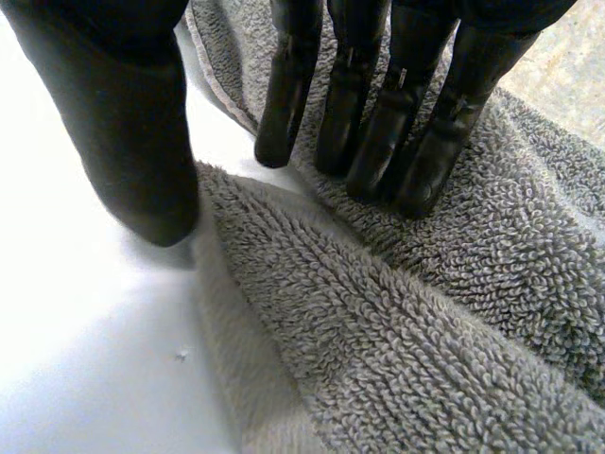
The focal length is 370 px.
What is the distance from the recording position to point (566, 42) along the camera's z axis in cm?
51.0

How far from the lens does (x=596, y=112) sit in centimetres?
48.9

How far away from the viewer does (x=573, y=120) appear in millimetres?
508

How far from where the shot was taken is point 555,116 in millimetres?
523

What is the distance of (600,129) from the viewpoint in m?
0.488

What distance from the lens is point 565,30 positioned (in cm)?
51.1

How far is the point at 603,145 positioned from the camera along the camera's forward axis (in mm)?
486
